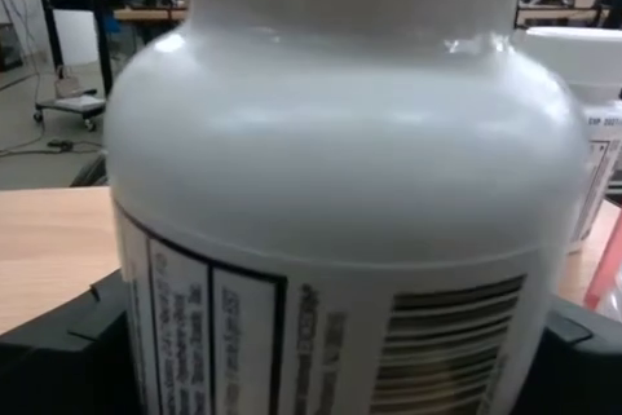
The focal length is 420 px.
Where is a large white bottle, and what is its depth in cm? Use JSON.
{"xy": [334, 208], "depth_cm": 4.4}
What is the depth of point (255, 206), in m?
0.045
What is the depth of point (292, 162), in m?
0.044
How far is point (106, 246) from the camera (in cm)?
19.9
